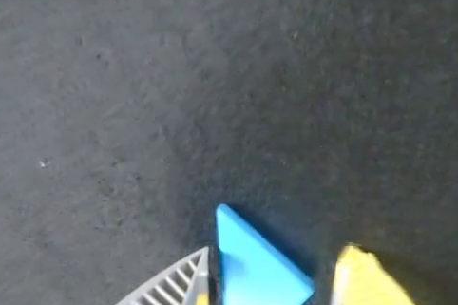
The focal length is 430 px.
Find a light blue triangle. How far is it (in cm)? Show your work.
Location: (266, 288)
Edges: (222, 288), (311, 281)
Size in the image = √((311 - 222)² + (288 - 281)²) = 89 px
Actual size ≈ 2.8 cm
Depth = focal length · actual size / size in the image = 430 · 2.8 / 89 = 13.5 cm
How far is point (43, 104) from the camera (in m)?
0.14
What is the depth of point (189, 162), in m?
0.13
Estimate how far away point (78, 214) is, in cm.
14.3
